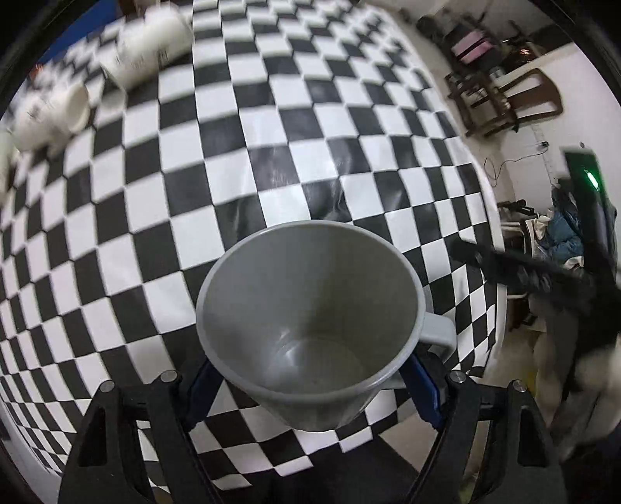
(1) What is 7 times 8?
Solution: 56
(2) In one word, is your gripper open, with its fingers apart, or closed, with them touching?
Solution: Open
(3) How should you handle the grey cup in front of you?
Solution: Grip it gently but firmly by its sides and keep it upright.
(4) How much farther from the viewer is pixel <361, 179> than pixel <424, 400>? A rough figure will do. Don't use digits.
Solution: seventeen centimetres
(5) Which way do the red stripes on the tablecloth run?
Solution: No stripes; it's black-and-white checkered.
